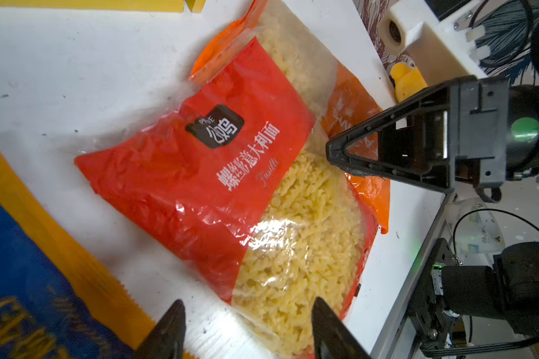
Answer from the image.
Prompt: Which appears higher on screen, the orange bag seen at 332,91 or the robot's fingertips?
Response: the orange bag seen at 332,91

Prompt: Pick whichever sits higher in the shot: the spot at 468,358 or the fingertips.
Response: the fingertips

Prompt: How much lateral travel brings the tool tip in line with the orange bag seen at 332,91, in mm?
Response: 97 right

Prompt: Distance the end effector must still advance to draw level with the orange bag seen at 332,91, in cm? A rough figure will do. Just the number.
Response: 20

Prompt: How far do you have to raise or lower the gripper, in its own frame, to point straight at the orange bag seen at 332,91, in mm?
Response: 68 up

